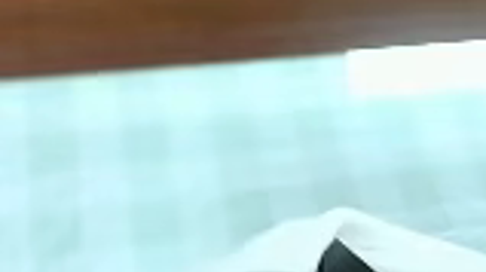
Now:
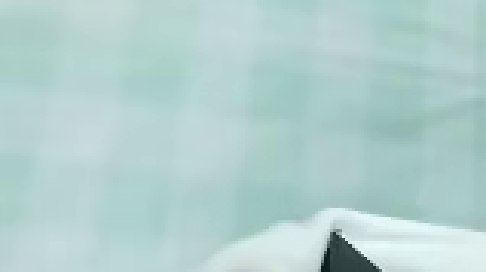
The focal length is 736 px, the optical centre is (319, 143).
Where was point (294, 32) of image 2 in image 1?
[173, 268]
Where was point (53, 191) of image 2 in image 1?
out of view
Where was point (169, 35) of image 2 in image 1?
out of view
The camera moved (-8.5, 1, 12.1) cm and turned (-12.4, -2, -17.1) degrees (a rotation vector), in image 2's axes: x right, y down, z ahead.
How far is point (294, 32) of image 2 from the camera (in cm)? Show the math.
Same point in image 1: (173, 268)
Lens distortion: small
Without the rotation = (173, 268) rotated by (12.4, 2, 17.1) degrees = (194, 66)
Parallax in x = 194 - 294 = -100 px
Pixels from centre = 194 - 319 = -125 px
Depth = (focal length × move right - pixels from centre × move ahead) / parallax = (736 × (-8.5) - (-125) × 12.1) / (-100) = (-6256 - (-1512.5)) / (-100) = -4743.5 / (-100) = 47.4 cm
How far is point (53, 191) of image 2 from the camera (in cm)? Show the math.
Same point in image 1: out of view, so can't triangulate
Depth by eye ≈ 41.0 cm
